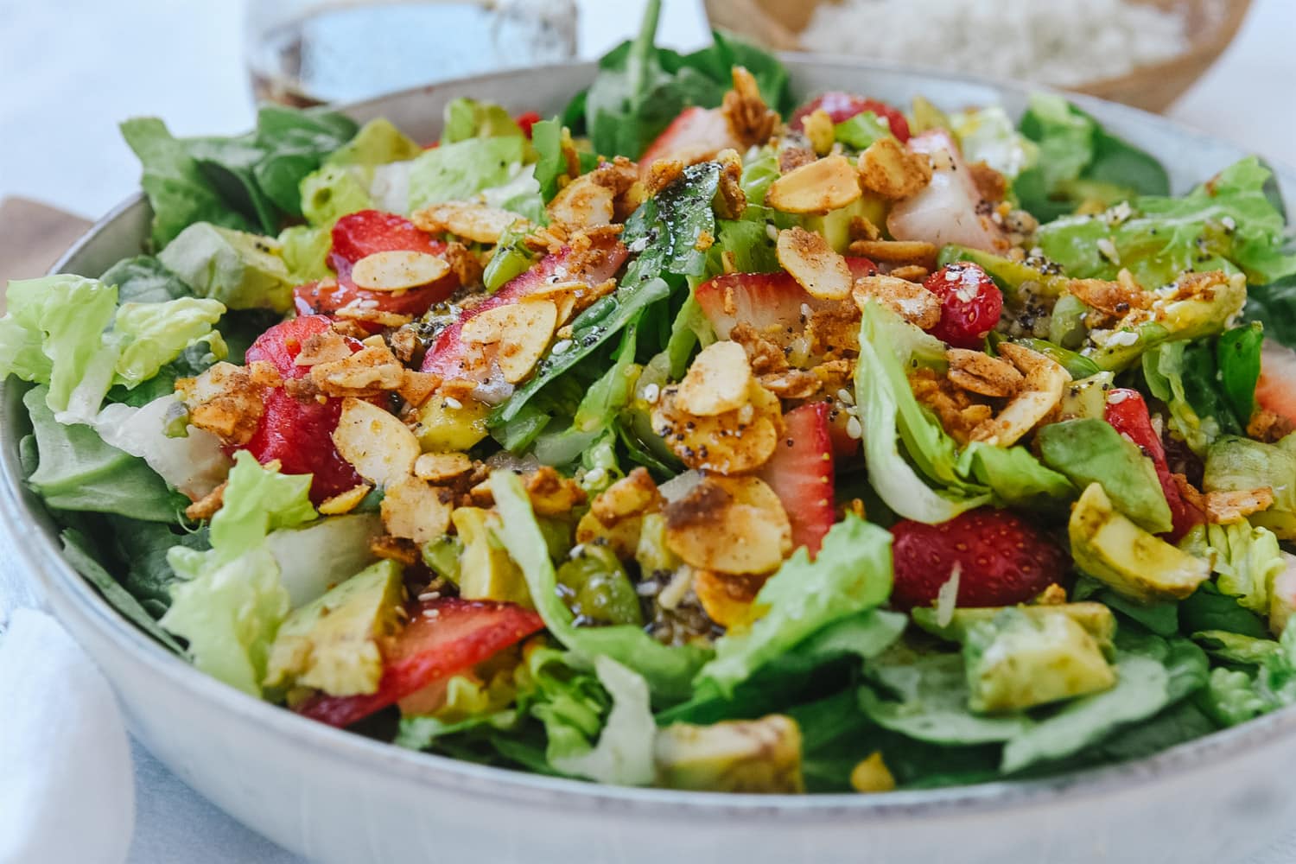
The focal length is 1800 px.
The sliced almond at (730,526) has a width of 1.3 cm.
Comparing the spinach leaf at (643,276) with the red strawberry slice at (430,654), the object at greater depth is the spinach leaf.
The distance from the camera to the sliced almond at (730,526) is 25.2 cm.
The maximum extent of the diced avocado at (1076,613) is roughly 2.8 cm.
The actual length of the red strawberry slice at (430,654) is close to 3.3 cm.
